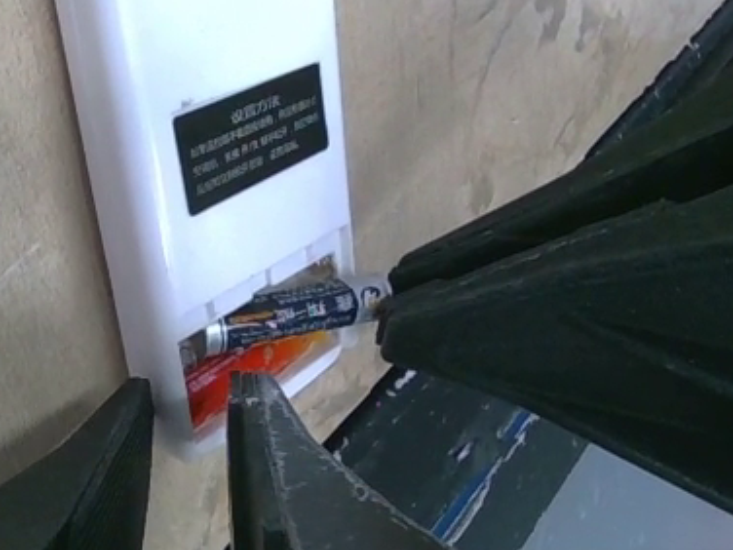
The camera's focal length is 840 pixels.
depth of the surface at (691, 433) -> ~0.162 m
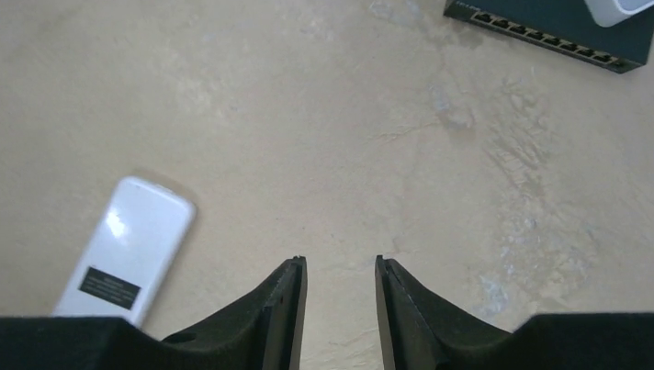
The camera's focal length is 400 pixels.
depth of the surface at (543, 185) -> ~0.308 m
